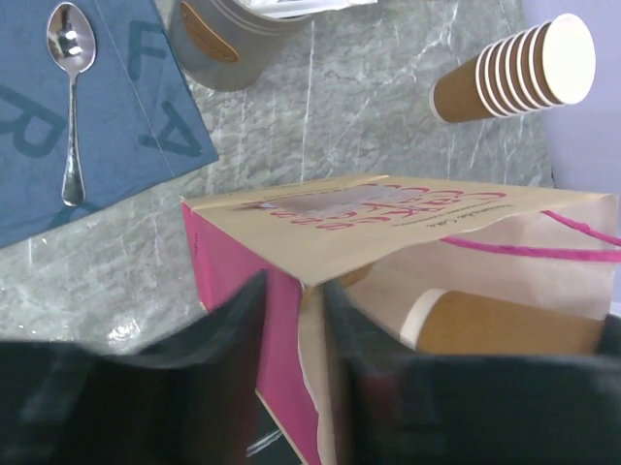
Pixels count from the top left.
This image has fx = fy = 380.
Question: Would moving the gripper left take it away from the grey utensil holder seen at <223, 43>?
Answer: no

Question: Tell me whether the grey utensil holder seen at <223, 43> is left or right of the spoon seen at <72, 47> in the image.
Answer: right

